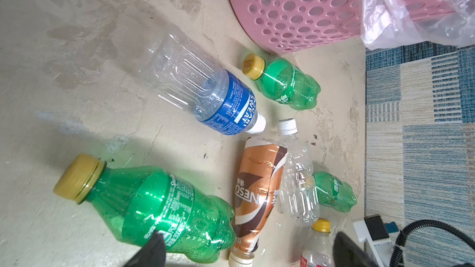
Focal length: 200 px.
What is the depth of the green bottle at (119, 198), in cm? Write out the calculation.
Physical span ≈ 14.9 cm
Endpoints: (58, 181), (233, 230)
Apparent span = √((233 - 58)² + (230 - 181)²) = 182 px
Distance from the camera = focal length · physical span / apparent span = 200 · 14.9 / 182 = 16.4 cm
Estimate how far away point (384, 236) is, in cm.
30.9
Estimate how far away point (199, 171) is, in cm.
25.4
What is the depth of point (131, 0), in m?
0.21
